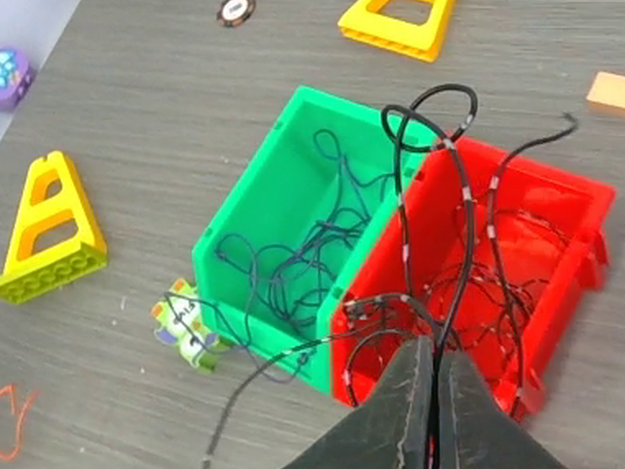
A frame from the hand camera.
the point at <447, 94> distance from viewpoint (cm) = 55.8
the point at <30, 4> / the point at <481, 233> distance (cm) = 62.6
distant one of the point at <547, 373>, the point at <232, 215> = point at <232, 215>
estimated depth of the point at <481, 233> (cm) = 48.1
